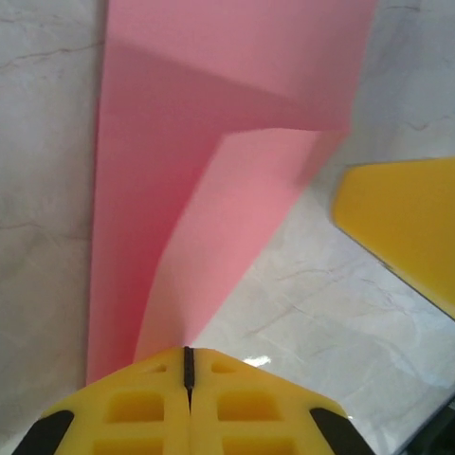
The gap from the gripper tips to the sheet @ [173, 171] is around five centimetres.
